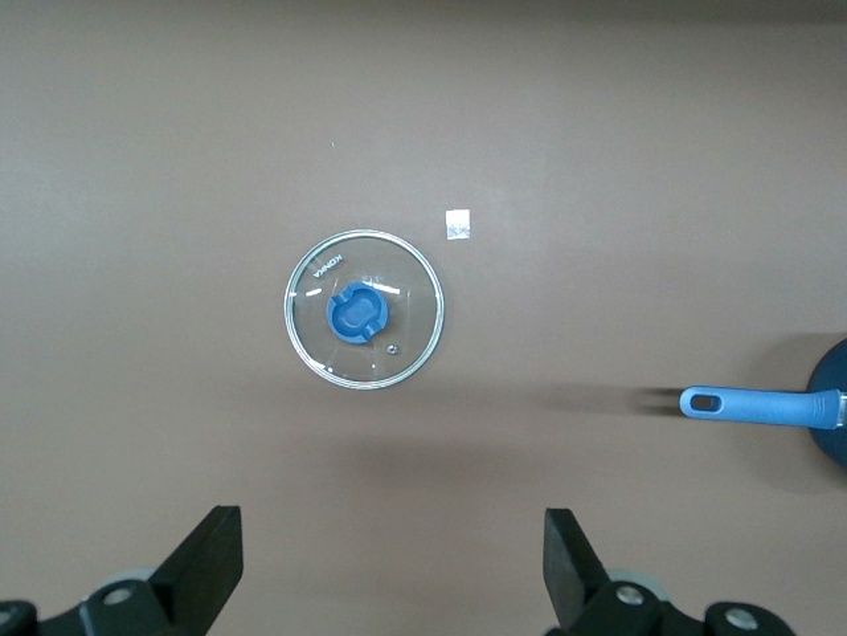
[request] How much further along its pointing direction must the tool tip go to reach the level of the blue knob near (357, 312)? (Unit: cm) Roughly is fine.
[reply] roughly 35 cm
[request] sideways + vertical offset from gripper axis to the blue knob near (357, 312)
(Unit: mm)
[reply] left 60 mm, up 43 mm
